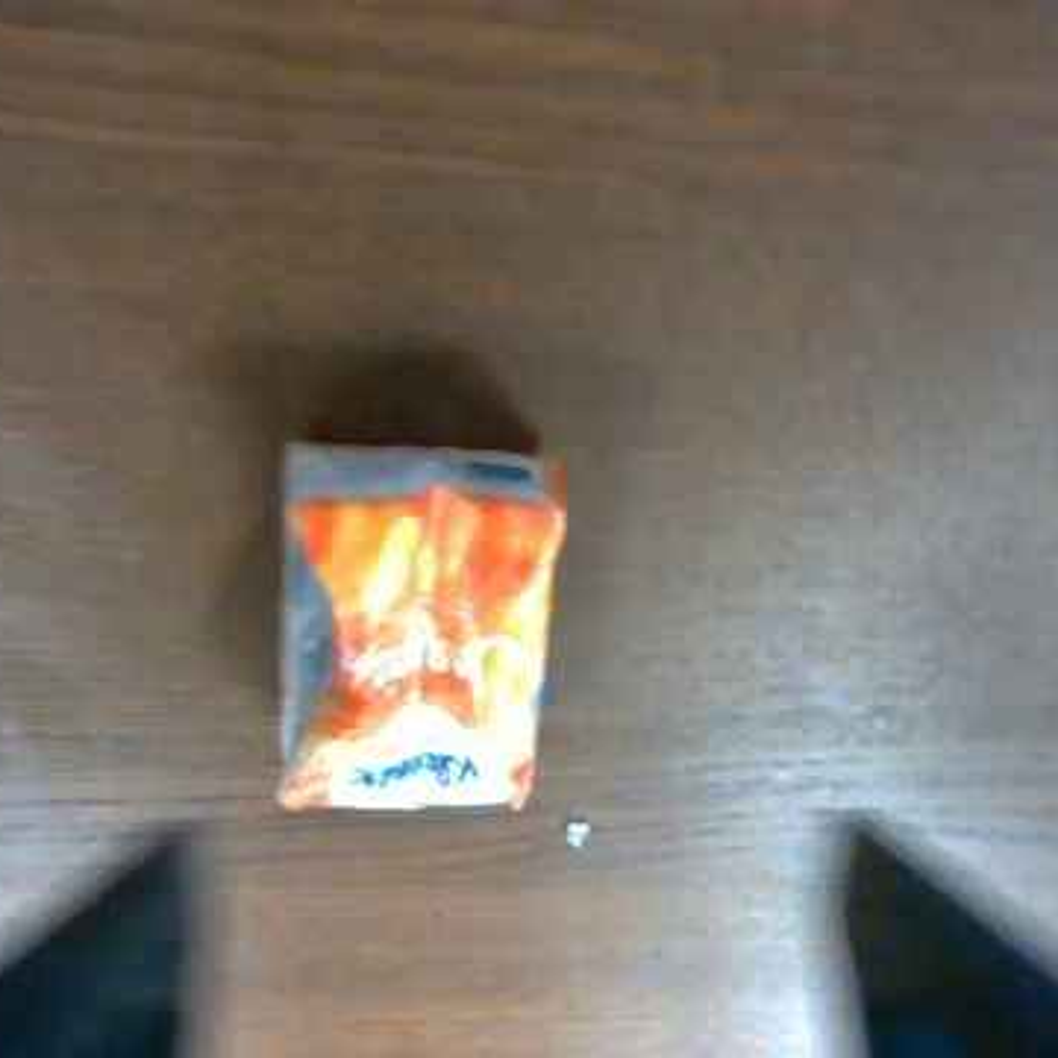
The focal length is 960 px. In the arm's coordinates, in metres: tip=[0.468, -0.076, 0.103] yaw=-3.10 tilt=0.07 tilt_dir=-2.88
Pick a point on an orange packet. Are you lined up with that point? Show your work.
Orange packet: at (424, 527)
Where the gripper would land: (486, 523)
Error right in the picture ~ -0.011 m
Error up in the picture ~ 0.000 m
Picture right, in the arm's axes = (cos(yaw), sin(yaw)) = (cos(-3.10), sin(-3.10)) = (-0.999, -0.042)
Picture up, in the arm's axes = (-sin(yaw), cos(yaw)) = (0.042, -0.999)
Move = error right * picture right + error up * picture up = -0.011 * (-0.999, -0.042) + 0.000 * (0.042, -0.999) = (0.011, 0.000) m
Target = tip + move = (0.468, -0.076) + (0.011, 0.000) = (0.479, -0.076) m
Distance to move = sqrt(0.011**2 + 0.000**2) = 0.011 m
Lined up (within 0.02 m)? 0.011 < 0.02, so yes
